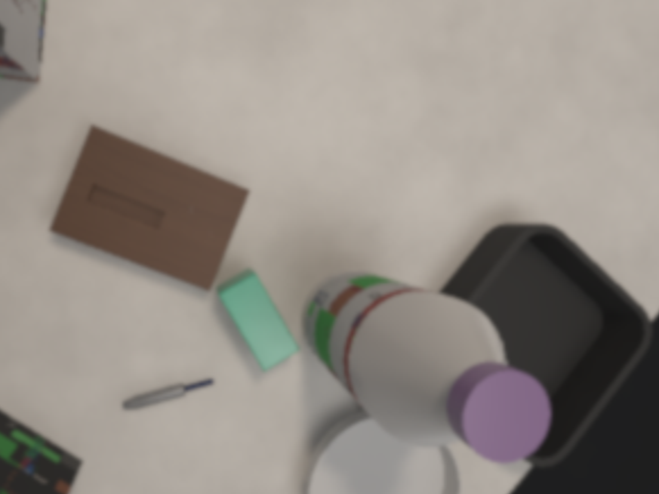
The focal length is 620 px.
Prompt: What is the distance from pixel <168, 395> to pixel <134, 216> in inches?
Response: 4

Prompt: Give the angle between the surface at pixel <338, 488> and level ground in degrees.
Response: 0

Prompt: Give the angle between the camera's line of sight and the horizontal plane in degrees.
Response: 77

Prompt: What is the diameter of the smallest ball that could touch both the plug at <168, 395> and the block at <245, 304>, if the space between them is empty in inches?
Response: 1

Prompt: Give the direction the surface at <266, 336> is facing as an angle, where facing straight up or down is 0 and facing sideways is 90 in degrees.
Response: 0

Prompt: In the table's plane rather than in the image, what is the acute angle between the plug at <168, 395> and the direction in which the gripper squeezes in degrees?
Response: 14

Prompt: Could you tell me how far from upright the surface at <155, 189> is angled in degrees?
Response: 89

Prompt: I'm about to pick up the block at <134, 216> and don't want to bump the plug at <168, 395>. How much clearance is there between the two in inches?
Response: 2

